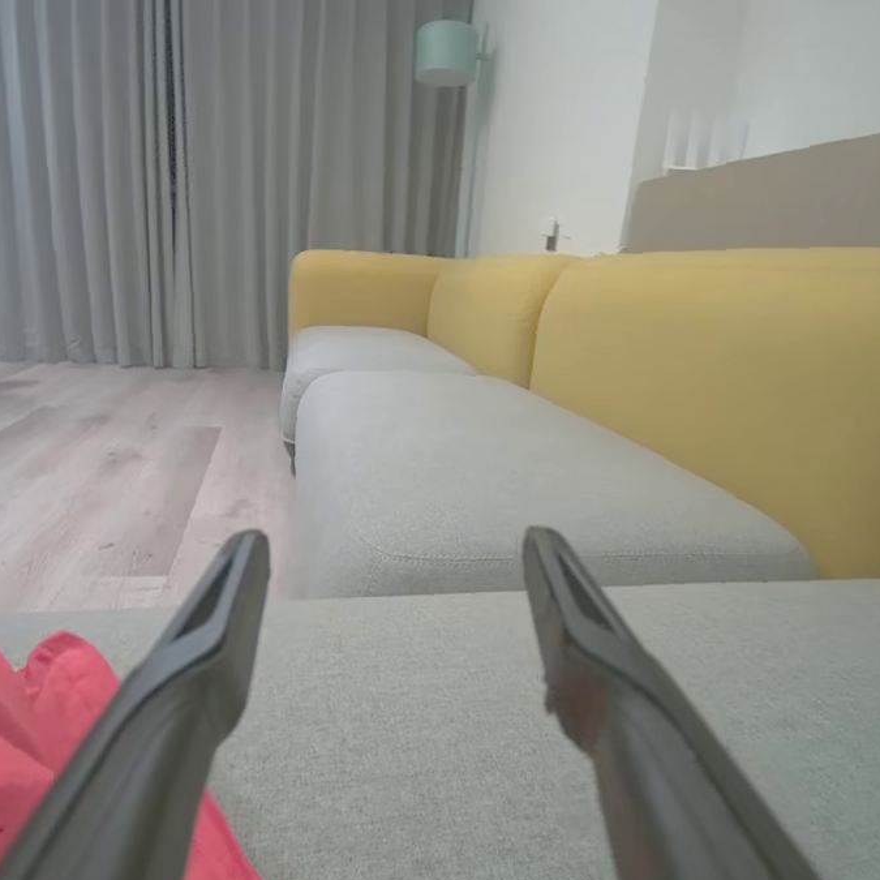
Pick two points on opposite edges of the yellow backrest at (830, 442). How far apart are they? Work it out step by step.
Physical span ≈ 40.8 cm
Opposite edges: (817, 563), (851, 249)
Span in the image = sqrt((851 - 817)^2 + (563 - 249)^2) = 316 px
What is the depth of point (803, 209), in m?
1.207
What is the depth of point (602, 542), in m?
0.680
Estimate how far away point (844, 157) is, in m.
1.112
